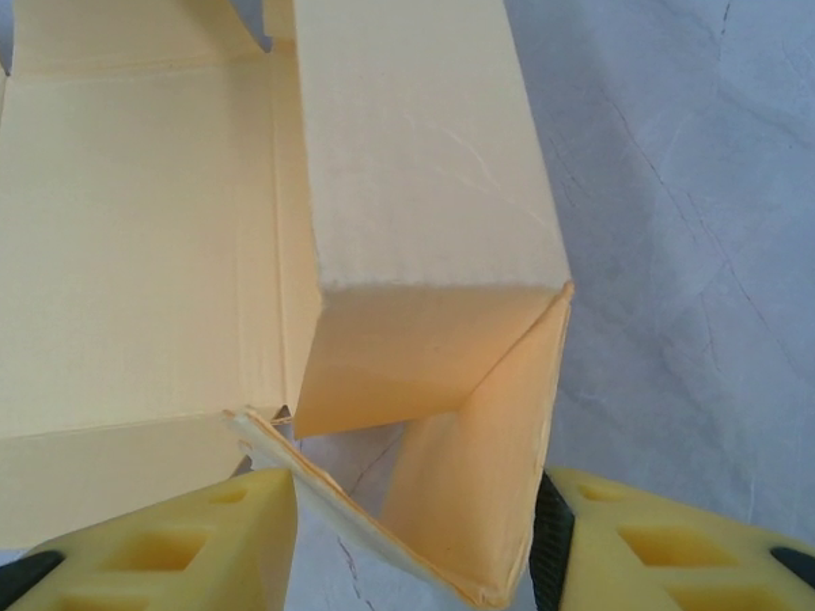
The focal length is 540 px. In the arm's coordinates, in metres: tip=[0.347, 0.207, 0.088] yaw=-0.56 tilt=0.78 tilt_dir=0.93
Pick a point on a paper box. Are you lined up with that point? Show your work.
Paper box: pixel (409, 227)
Going straight down, the gripper lands at: (395, 488)
Gap right in the picture ≈ -0.002 m
Gap up in the picture ≈ 0.037 m
Picture right, in the arm's axes = (cos(yaw), sin(yaw)) = (cos(-0.56), sin(-0.56)) = (0.847, -0.531)
Picture up, in the arm's axes = (-sin(yaw), cos(yaw)) = (0.531, 0.847)
Move = gap right × picture right + gap up × picture up = -0.002 × (0.847, -0.531) + 0.037 × (0.531, 0.847) = (0.018, 0.032) m
New position = tip + move = (0.347, 0.207) + (0.018, 0.032) = (0.365, 0.239) m
Length of the move = √(0.018² + 0.032²) = 0.037 m
Lined up (within 0.02 m)? 0.037 ≥ 0.02, so no
